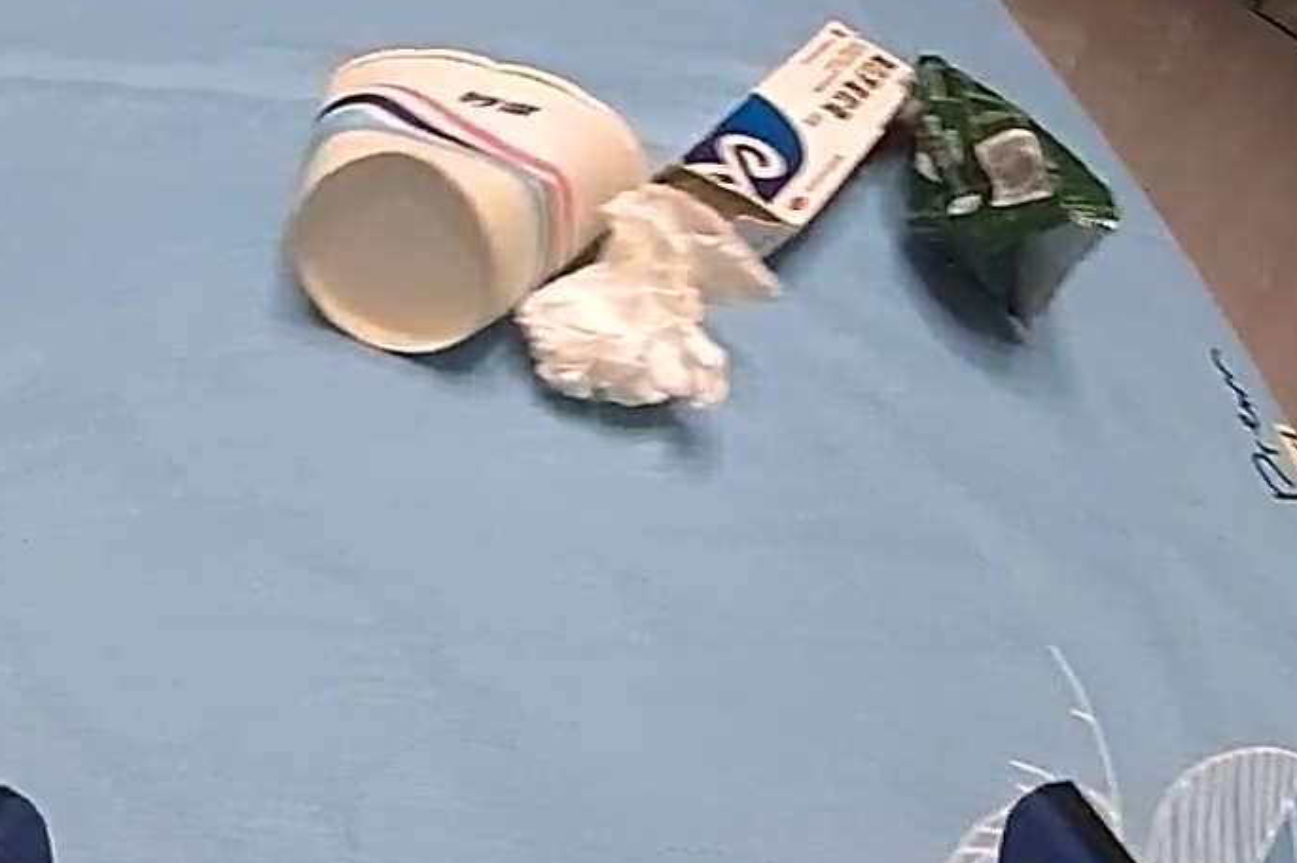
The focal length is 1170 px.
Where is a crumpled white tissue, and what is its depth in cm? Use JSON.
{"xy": [633, 311], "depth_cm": 26.8}
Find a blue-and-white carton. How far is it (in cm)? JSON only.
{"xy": [786, 131], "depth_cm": 34.3}
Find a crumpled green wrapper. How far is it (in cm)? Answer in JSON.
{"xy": [1002, 182], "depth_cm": 31.4}
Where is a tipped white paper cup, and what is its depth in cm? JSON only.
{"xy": [453, 197], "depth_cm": 24.6}
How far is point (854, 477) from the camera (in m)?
0.283
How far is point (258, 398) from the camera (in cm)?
26.0
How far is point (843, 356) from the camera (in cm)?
31.2
